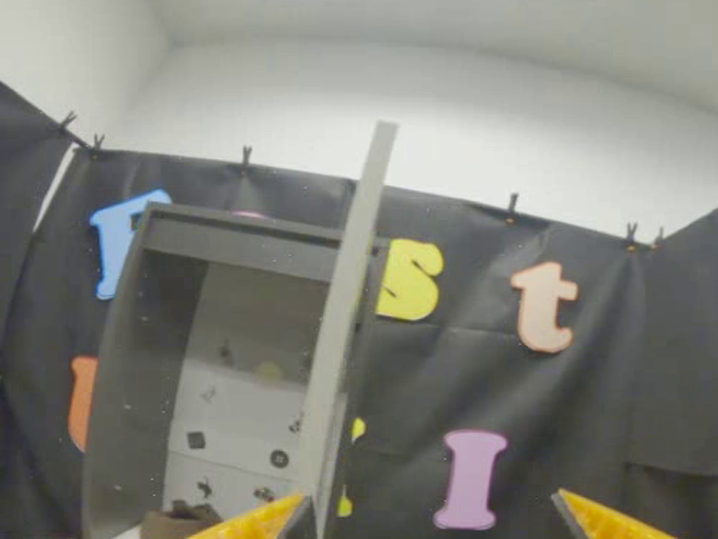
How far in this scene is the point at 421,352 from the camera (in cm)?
111.4

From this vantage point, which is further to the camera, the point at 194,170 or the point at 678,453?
the point at 194,170

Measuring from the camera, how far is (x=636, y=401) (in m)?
1.000

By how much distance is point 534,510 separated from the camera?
3.098 feet

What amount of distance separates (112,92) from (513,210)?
1.843 meters

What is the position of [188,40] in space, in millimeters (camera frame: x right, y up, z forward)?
(-957, 1418, 2064)

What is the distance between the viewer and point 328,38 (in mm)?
1994

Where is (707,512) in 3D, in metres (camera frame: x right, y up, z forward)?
(0.707, -0.565, 0.617)

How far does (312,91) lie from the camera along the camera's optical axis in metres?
1.867

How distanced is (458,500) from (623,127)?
180.3 centimetres

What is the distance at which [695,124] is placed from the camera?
1.690 meters

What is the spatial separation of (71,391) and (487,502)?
1178mm

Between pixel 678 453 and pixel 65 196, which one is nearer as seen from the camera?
pixel 678 453

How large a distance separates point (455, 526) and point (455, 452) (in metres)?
0.227

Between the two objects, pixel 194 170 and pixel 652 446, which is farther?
pixel 194 170

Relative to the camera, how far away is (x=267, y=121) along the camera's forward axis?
1826 millimetres

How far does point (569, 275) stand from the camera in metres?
1.163

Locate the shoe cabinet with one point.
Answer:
(171,370)
